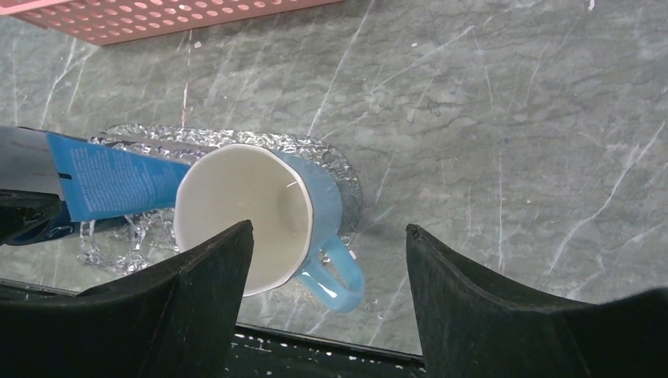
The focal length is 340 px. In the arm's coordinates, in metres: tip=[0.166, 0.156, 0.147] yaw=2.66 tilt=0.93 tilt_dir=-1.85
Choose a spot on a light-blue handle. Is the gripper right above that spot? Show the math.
Light-blue handle: pixel (342, 297)
Spot straight below the gripper: (377, 215)
Error right in the image ≈ -0.003 m
Error up in the image ≈ -0.039 m
Image right, in the arm's axes = (cos(yaw), sin(yaw)) = (cos(2.66), sin(2.66)) = (-0.886, 0.463)
Image up, in the arm's axes = (-sin(yaw), cos(yaw)) = (-0.463, -0.886)
Move = error right × image right + error up × image up = -0.003 × (-0.886, 0.463) + (-0.039) × (-0.463, -0.886) = (0.021, 0.033) m
New position = tip + move = (0.166, 0.156) + (0.021, 0.033) = (0.187, 0.189) m
Distance to move = √(0.021² + 0.033²) = 0.039 m
Lined up (within 0.02 m)? 0.039 ≥ 0.02, so no
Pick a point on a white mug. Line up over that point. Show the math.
White mug: pixel (251, 183)
Spot straight below the gripper: (377, 215)
Error right in the image ≈ -0.079 m
Error up in the image ≈ 0.025 m
Image right, in the arm's axes = (cos(yaw), sin(yaw)) = (cos(2.66), sin(2.66)) = (-0.886, 0.463)
Image up, in the arm's axes = (-sin(yaw), cos(yaw)) = (-0.463, -0.886)
Move = error right × image right + error up × image up = -0.079 × (-0.886, 0.463) + 0.025 × (-0.463, -0.886) = (0.058, -0.059) m
New position = tip + move = (0.166, 0.156) + (0.058, -0.059) = (0.224, 0.097) m
Distance to move = √(0.058² + (-0.059)²) = 0.083 m
Lined up before moving (within 0.02 m)? 0.083 ≥ 0.02, so no
